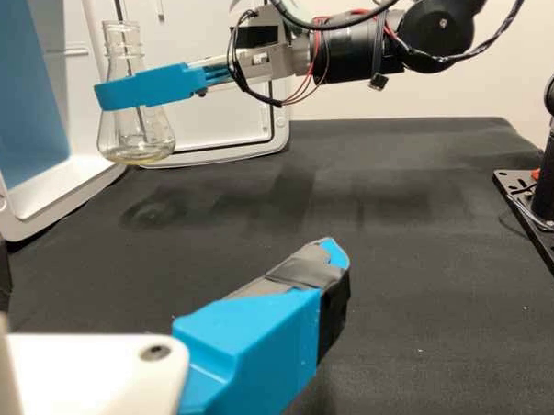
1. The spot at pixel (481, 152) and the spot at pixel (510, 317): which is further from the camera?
the spot at pixel (481, 152)
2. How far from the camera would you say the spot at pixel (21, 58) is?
about 58.7 cm
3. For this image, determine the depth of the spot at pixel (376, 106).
about 83.2 cm
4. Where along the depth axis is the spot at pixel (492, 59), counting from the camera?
about 77.8 cm
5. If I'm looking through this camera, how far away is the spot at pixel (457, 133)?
about 73.5 cm
